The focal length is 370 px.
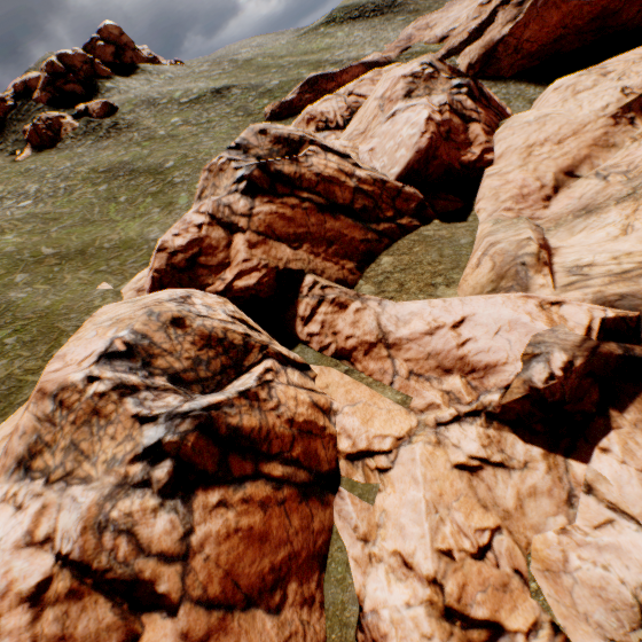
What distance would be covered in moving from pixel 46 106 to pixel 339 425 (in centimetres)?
6644

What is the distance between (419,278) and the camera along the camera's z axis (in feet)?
64.3

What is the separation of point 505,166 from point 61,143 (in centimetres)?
5472

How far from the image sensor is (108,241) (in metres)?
29.3

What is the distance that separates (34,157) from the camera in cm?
4847

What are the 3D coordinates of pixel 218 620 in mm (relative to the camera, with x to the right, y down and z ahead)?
(-2393, 7039, 8440)

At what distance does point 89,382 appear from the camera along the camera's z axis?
1091 cm

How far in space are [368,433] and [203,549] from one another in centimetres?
678

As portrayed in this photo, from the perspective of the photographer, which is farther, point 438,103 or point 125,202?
point 125,202

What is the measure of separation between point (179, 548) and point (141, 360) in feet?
19.3

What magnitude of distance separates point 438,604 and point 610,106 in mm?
28758

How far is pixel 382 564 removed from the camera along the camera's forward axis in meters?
10.6

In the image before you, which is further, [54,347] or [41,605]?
[54,347]

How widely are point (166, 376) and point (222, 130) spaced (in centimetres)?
4114

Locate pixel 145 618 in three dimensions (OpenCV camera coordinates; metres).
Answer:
(-3.93, 6.68, 8.10)

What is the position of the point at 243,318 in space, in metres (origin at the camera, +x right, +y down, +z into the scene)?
(-3.54, -0.11, 17.00)

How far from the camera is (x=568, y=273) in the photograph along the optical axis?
15.5 m

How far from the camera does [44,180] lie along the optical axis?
1659 inches

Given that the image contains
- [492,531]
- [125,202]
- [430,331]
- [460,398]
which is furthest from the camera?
[125,202]

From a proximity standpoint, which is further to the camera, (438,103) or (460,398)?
(438,103)

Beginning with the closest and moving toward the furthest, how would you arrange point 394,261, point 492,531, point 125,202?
point 492,531 < point 394,261 < point 125,202

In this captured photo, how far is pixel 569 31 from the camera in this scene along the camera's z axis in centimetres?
3476

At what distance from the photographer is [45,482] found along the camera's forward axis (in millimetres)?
9606
